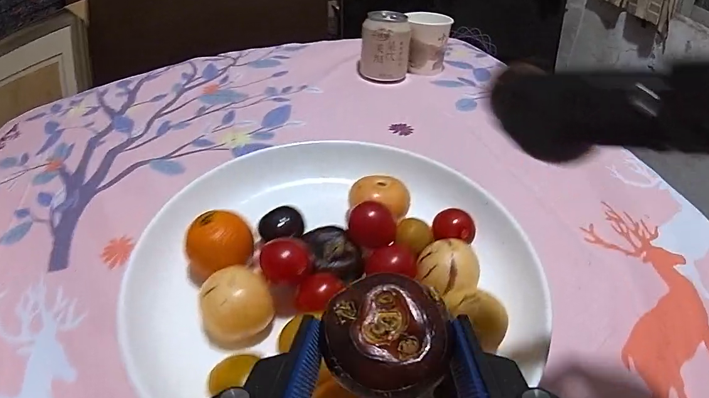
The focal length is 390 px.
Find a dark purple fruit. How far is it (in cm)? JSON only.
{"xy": [384, 326], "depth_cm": 11.0}
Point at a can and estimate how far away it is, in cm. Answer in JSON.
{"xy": [384, 29], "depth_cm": 44.5}
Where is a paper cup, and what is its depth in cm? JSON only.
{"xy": [429, 29], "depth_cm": 47.3}
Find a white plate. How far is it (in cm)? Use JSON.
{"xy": [168, 354], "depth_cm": 18.4}
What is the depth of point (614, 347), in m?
0.23
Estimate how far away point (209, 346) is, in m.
0.20
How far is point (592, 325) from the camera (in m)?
0.24
